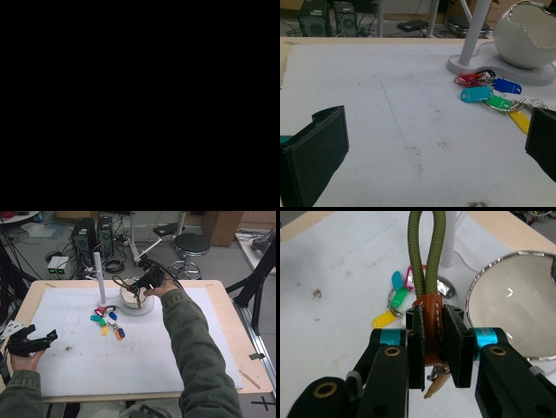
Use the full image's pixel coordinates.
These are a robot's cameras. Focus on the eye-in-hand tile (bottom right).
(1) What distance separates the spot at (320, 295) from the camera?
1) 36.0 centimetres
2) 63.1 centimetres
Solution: 1
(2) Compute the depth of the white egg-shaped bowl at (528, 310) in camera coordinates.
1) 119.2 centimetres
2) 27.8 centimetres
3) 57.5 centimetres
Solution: 2
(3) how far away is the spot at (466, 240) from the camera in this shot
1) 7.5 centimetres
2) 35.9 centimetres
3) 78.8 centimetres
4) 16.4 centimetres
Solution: 2
